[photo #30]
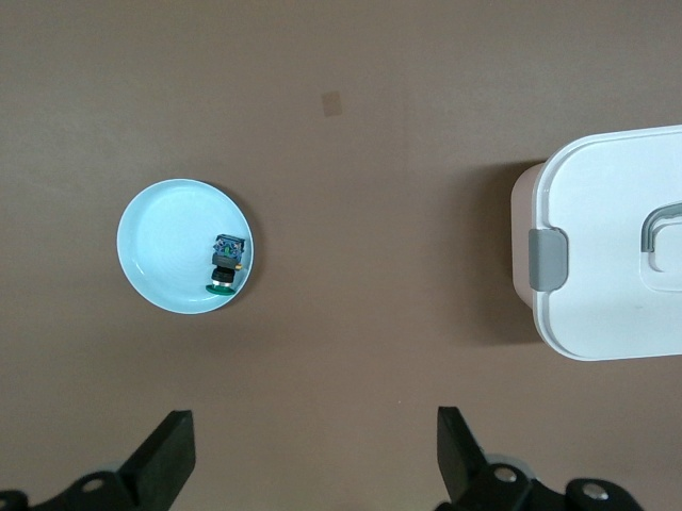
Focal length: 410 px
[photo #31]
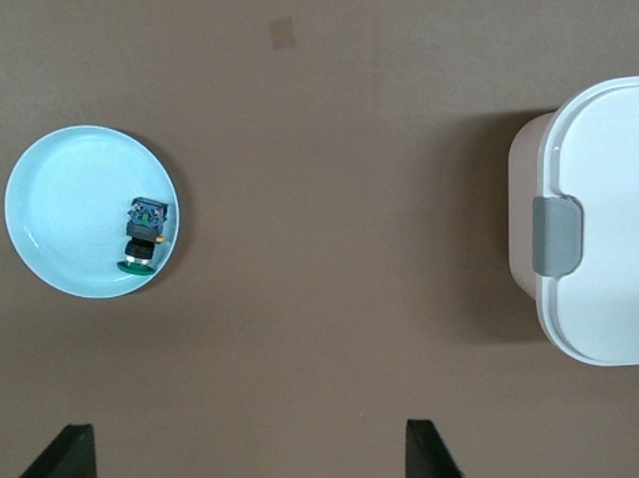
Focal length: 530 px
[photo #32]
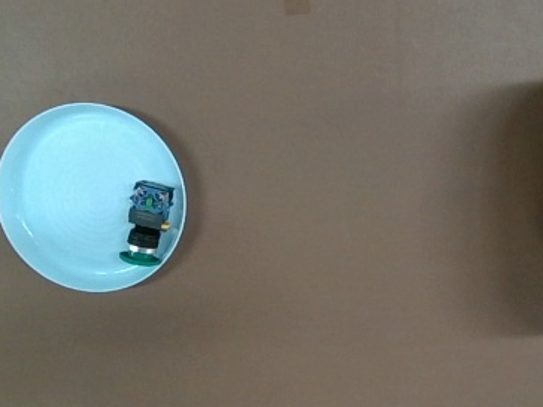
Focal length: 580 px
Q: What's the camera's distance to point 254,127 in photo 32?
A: 566mm
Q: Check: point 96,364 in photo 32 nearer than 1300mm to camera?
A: yes
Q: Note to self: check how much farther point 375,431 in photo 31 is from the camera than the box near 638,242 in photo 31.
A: 189mm
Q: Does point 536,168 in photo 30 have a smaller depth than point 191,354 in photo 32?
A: yes
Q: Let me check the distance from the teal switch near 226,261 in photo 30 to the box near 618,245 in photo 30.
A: 453mm
